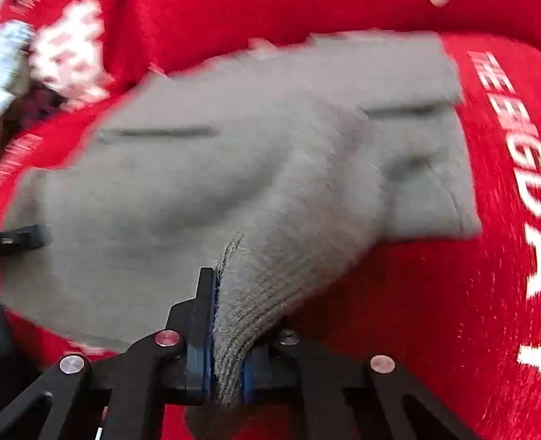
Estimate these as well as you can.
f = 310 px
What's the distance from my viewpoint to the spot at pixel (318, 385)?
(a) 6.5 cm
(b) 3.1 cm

a

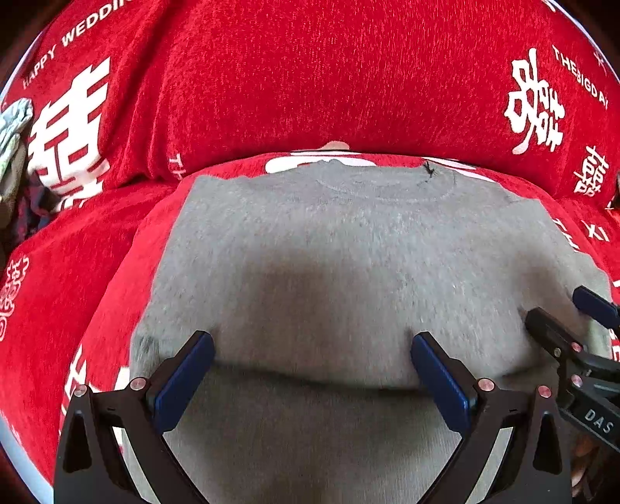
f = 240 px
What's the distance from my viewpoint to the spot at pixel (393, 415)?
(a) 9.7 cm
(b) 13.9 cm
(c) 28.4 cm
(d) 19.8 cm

a

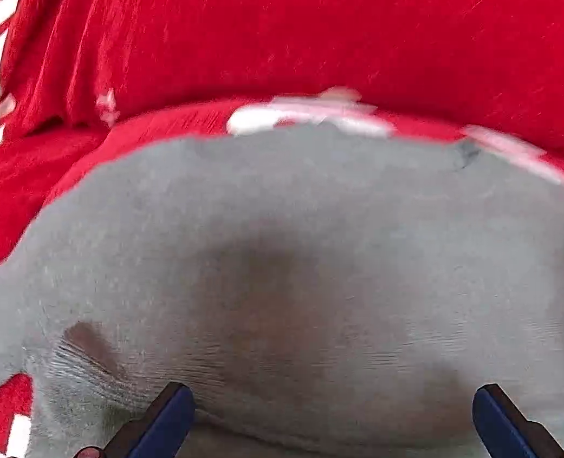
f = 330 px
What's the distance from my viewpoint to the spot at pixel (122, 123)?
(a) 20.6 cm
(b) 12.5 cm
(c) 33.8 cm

c

